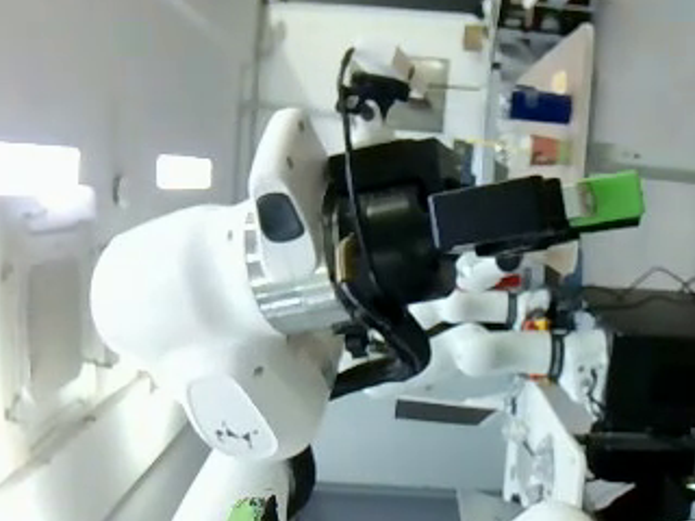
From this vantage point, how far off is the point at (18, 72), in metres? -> Approx. 2.49 meters
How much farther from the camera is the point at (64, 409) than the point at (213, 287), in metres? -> Approx. 2.47 meters
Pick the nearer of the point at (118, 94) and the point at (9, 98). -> The point at (9, 98)
